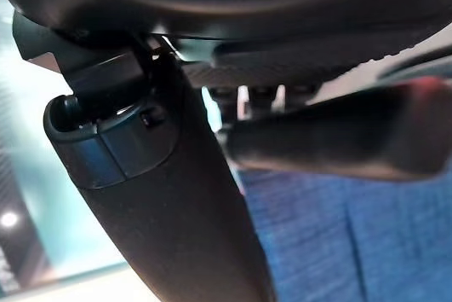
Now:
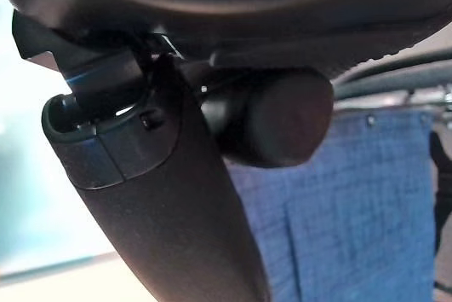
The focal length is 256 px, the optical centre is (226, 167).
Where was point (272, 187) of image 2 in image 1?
[331, 187]
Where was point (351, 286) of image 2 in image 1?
[417, 284]
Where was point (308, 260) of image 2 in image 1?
[372, 259]
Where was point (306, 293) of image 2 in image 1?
[371, 293]
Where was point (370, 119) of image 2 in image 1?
hidden
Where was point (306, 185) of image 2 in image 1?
[364, 183]
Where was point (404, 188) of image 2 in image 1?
out of view
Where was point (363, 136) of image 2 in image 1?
hidden
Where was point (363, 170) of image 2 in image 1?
hidden
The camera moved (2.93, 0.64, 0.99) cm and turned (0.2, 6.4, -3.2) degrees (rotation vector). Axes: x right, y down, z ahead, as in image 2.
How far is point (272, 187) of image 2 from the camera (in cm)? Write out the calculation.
Same point in image 1: (331, 187)
Lens distortion: small
Without the rotation = (331, 187) rotated by (-0.2, -6.4, 3.2) degrees = (298, 192)
Disparity in x = 298 - 272 = 26 px
Pixels from centre = 298 - 226 = 72 px
Depth = (focal length * move right - pixels from centre * move ahead) / disparity = (256 * 2.93 - 72 * 0.99) / 26 = (750.08 - 71.28) / 26 = 678.8 / 26 = 26.1 cm
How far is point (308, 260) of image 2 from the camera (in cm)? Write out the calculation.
Same point in image 1: (372, 259)
Lens distortion: small
Without the rotation = (372, 259) rotated by (-0.2, -6.4, 3.2) degrees = (331, 262)
Disparity in x = 331 - 308 = 23 px
Pixels from centre = 331 - 226 = 105 px
Depth = (focal length * move right - pixels from centre * move ahead) / disparity = (256 * 2.93 - 105 * 0.99) / 23 = (750.08 - 103.95) / 23 = 646.13 / 23 = 28.1 cm
